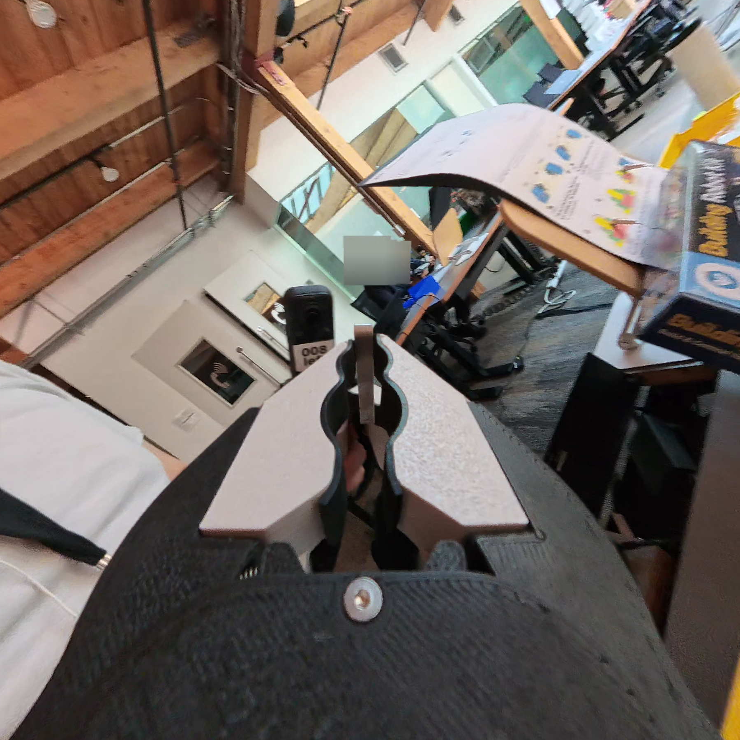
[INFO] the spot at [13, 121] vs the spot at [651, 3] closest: the spot at [13, 121]
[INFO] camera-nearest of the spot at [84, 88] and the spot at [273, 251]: the spot at [84, 88]
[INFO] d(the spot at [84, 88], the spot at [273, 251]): 7.9 feet
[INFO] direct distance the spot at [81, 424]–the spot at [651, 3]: 20.0 feet
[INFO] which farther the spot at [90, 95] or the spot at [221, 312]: the spot at [221, 312]
